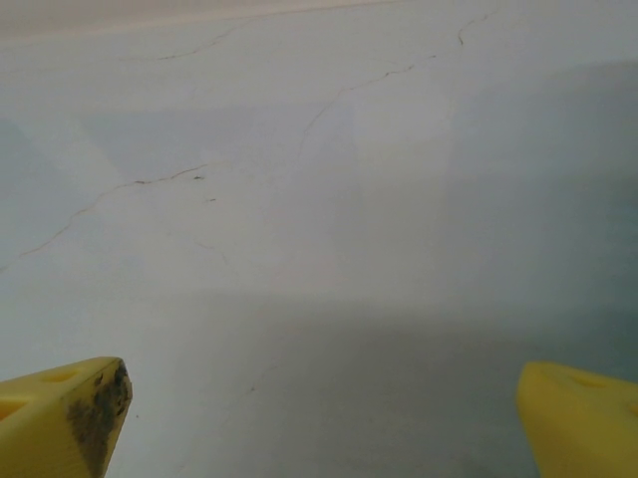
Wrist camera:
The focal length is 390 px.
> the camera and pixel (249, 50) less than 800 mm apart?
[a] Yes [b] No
[a]
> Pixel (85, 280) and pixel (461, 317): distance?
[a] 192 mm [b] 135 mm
[a]
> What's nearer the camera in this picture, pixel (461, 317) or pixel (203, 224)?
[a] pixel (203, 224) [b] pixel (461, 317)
[b]
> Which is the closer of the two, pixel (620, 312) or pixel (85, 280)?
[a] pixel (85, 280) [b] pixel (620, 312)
[b]
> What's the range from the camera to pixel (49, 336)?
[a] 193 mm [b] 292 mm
[a]
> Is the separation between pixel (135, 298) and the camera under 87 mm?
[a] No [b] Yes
[a]
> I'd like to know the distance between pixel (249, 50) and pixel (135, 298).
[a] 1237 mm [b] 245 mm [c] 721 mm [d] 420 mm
[b]
